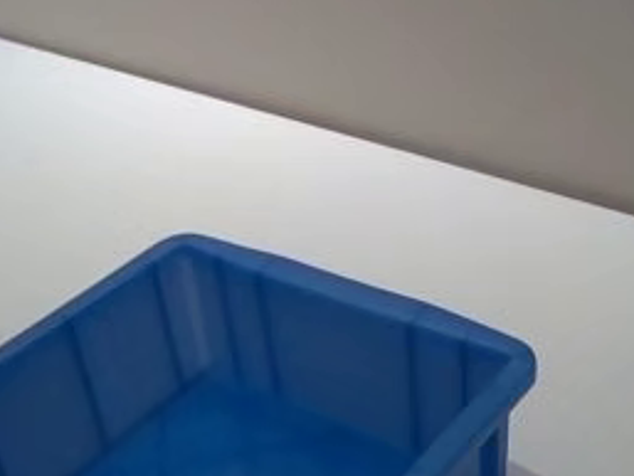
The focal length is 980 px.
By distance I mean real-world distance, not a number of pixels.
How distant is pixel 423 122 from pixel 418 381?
0.288 m

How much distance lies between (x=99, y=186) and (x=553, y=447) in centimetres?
36.0

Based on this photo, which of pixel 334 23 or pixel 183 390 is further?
pixel 334 23

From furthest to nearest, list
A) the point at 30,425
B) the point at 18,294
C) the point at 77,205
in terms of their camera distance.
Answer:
the point at 77,205
the point at 18,294
the point at 30,425

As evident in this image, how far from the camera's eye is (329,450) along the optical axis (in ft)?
1.328

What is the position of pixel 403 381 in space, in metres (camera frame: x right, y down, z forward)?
(0.034, 0.057, 0.380)

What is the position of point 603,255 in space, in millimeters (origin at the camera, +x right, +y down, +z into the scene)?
(155, 10, 516)

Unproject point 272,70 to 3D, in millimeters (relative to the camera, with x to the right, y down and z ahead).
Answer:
(-30, -118, 699)

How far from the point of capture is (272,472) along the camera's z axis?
1.308 ft

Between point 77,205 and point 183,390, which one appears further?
point 77,205

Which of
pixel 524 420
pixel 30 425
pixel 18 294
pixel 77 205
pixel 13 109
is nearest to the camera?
pixel 30 425

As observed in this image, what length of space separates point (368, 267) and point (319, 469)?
0.157 meters

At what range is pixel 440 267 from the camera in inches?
20.60

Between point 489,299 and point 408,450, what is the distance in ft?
0.403

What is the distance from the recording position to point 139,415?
0.429m

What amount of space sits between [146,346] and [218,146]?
0.874ft

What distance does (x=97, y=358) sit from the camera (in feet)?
1.323

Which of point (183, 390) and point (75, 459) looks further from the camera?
point (183, 390)

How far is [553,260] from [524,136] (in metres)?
0.100

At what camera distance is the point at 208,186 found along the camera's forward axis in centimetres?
62.6

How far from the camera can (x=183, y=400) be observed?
1.447ft

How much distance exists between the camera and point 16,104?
2.470 ft

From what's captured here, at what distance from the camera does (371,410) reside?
0.401 metres
